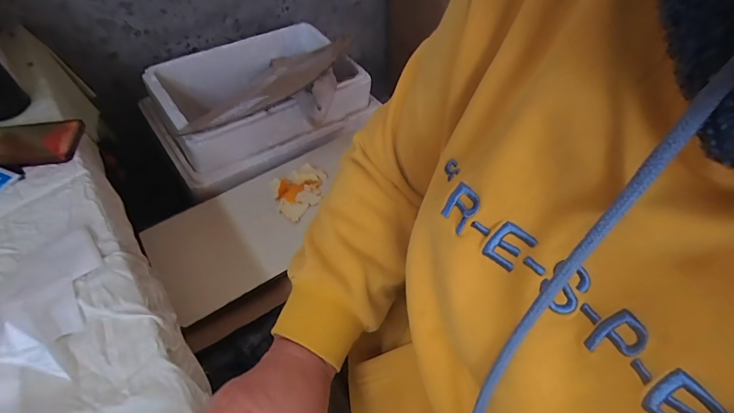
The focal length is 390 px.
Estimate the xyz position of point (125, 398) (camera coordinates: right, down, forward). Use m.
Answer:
(-0.208, 0.166, 0.335)

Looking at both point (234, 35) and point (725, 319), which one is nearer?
point (725, 319)

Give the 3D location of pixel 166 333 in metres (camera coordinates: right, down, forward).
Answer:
(-0.197, 0.125, 0.382)

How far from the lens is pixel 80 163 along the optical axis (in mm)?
495

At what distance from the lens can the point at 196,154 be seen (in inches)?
29.30

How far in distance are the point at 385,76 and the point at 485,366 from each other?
118.0cm

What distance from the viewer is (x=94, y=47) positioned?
778 mm

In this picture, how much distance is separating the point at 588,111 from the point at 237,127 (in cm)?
68.8

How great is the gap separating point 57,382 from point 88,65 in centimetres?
67.6

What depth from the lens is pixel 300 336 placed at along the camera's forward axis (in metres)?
0.30

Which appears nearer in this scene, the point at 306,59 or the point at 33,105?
the point at 33,105

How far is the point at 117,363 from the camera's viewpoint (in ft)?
1.17

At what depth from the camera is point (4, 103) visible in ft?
1.78

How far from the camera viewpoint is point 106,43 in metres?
0.79

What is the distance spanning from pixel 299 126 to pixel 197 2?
1.135ft

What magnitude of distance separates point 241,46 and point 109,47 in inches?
10.25

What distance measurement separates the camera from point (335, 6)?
106.0cm

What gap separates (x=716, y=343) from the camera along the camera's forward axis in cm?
13.2

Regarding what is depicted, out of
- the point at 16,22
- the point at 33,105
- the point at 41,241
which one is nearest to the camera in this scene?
the point at 41,241

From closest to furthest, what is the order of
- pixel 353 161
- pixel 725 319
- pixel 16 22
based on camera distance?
pixel 725 319 → pixel 353 161 → pixel 16 22

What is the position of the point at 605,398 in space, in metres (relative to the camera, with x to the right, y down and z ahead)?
(0.099, 0.080, 0.162)

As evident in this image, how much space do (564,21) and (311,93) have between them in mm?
625

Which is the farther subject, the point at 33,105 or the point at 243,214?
the point at 243,214
